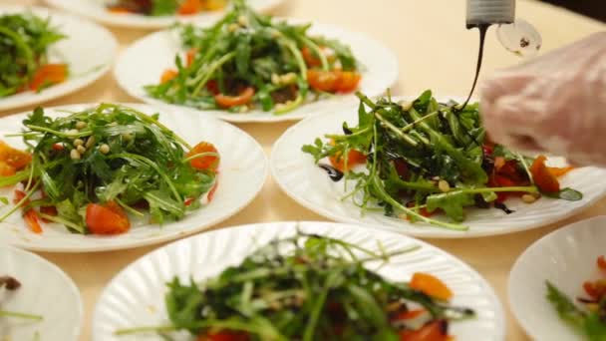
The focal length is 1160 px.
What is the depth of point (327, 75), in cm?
89.9
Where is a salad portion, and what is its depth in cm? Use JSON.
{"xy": [430, 163], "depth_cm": 75.0}
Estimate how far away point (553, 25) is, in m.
1.00
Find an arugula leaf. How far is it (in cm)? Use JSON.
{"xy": [451, 203], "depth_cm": 71.7}
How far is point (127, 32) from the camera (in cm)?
107.3
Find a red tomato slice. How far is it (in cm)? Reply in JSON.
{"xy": [107, 218], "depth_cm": 71.1}
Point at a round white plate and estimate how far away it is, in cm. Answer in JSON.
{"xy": [168, 45], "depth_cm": 99.8}
